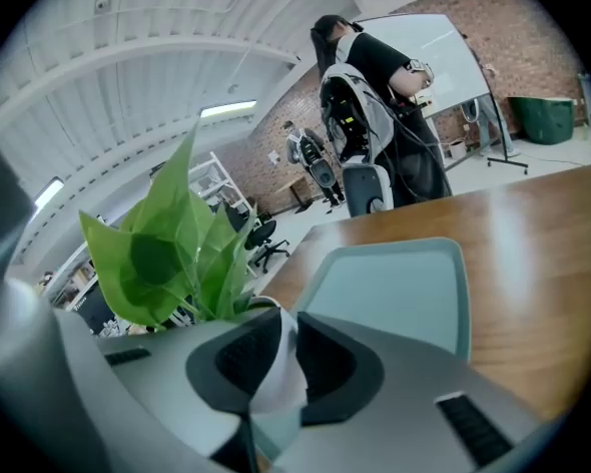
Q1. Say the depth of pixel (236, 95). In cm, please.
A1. 220.5 cm.

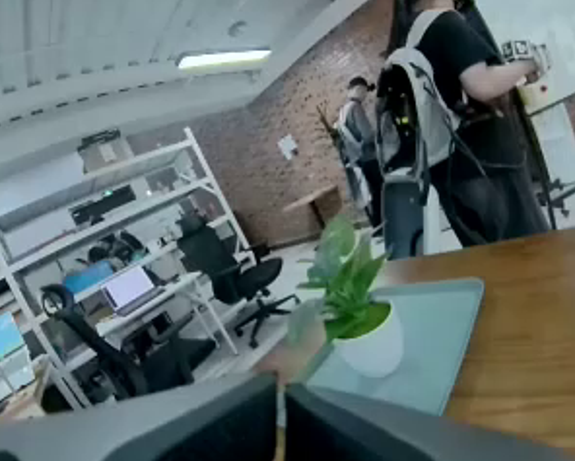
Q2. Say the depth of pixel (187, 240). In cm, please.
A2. 237.1 cm.

